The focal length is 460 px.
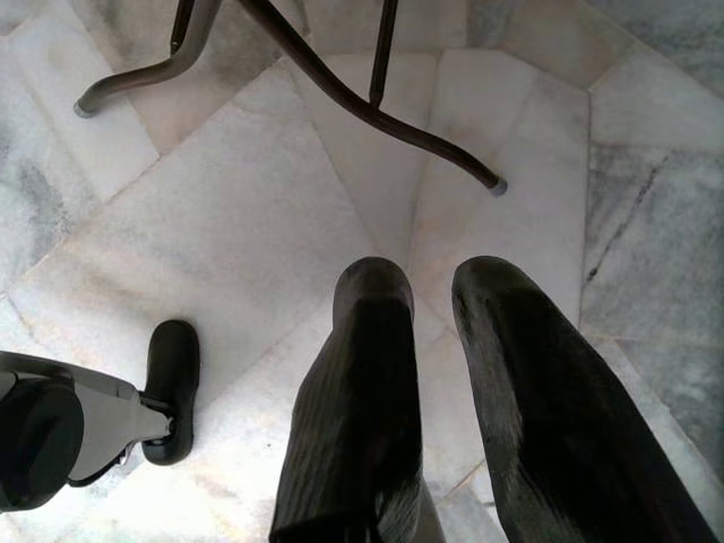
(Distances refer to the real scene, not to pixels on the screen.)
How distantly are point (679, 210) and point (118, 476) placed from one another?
2.934ft

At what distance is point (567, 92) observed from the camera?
691 mm

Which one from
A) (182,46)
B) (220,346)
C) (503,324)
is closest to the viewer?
(503,324)

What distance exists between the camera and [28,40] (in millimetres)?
666

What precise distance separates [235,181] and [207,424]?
34.2cm

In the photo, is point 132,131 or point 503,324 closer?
point 503,324

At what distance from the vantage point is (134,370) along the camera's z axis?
0.63 meters

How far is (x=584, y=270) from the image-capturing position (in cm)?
66.9

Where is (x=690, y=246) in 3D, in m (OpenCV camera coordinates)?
(0.482, -0.032, 0.681)

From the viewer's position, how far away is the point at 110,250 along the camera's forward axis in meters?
0.64

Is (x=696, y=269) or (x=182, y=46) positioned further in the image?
(x=696, y=269)

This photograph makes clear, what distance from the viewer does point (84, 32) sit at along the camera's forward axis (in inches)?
26.32

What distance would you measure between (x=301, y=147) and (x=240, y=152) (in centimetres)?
8.8

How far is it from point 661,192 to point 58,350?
2.950ft

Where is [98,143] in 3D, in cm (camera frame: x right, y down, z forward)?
(-38.4, -17.9, 65.4)

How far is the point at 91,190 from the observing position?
0.65m

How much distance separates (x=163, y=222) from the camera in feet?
2.12

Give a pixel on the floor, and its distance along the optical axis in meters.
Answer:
(226, 191), 0.652 meters

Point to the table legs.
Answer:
(338, 86)
